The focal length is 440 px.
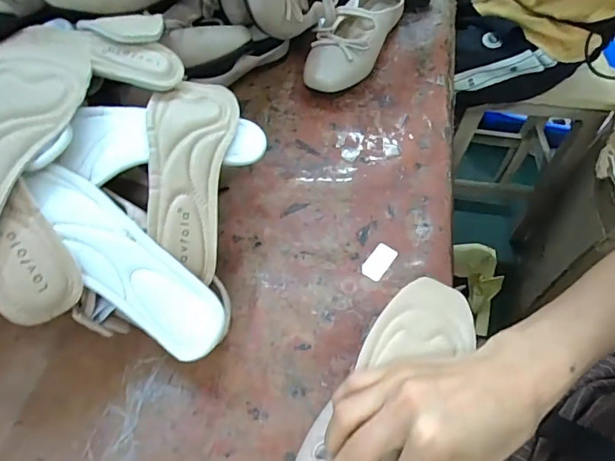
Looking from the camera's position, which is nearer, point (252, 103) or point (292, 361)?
point (292, 361)

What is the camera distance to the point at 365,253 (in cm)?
43.7

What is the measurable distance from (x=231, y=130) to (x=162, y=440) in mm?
261

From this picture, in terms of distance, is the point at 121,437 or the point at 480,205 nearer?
the point at 121,437

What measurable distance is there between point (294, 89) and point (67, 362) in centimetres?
39.5

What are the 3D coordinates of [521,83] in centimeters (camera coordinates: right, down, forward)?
(40.2, -27.7, 82.8)

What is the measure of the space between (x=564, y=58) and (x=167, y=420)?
0.837 meters

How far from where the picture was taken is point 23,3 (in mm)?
456

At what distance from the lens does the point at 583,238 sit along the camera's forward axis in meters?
0.901

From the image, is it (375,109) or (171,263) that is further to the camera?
(375,109)

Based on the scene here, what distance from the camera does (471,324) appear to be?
0.338 m

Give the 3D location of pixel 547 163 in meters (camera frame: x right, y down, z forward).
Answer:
(0.622, -0.174, 1.144)

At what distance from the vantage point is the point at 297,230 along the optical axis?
44.6cm

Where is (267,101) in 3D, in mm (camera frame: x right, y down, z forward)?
(-50, -162, 554)

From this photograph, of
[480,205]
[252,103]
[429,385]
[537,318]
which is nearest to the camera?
[429,385]

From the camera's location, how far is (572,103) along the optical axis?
92.2 centimetres

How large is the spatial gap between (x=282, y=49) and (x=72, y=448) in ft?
1.627

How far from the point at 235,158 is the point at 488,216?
44.25 inches

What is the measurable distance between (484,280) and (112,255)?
3.275ft

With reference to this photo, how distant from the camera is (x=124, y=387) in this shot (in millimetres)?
357

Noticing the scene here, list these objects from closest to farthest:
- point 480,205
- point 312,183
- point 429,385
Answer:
point 429,385
point 312,183
point 480,205

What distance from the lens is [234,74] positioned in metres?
0.528

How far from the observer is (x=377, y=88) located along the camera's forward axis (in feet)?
1.910
